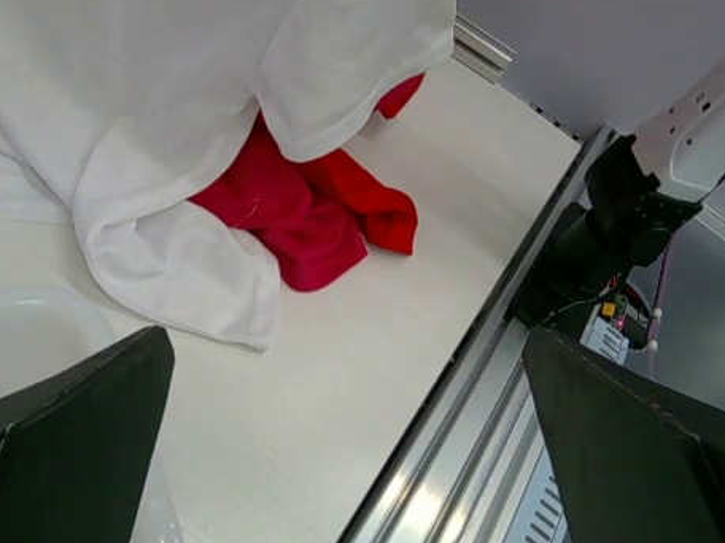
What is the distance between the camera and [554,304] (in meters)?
0.569

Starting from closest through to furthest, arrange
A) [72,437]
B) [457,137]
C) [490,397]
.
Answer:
1. [72,437]
2. [490,397]
3. [457,137]

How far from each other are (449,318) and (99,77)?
32.5cm

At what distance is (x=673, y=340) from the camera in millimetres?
626

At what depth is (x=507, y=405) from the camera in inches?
19.47

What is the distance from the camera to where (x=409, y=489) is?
0.421 meters

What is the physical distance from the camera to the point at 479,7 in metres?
0.801

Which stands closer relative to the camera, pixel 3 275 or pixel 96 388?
pixel 96 388

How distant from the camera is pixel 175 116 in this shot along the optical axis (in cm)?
43.3

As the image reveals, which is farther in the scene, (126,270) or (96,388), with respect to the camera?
(126,270)

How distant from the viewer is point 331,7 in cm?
33.8

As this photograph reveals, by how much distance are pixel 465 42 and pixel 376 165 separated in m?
0.274

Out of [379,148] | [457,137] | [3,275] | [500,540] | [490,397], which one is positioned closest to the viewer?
[3,275]

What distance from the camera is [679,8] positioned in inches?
27.72

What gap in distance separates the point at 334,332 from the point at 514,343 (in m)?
0.167

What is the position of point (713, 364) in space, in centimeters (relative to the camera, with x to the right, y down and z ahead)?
(35.6, 9.4, 62.9)

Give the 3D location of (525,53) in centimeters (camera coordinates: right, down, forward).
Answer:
(21.5, -28.8, 81.2)

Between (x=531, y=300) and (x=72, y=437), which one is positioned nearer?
(x=72, y=437)

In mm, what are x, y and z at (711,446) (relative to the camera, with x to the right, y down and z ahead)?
(43, 22, 77)

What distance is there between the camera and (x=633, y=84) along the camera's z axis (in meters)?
0.780

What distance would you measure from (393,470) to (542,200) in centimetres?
37.1

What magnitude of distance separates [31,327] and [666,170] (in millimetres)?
434
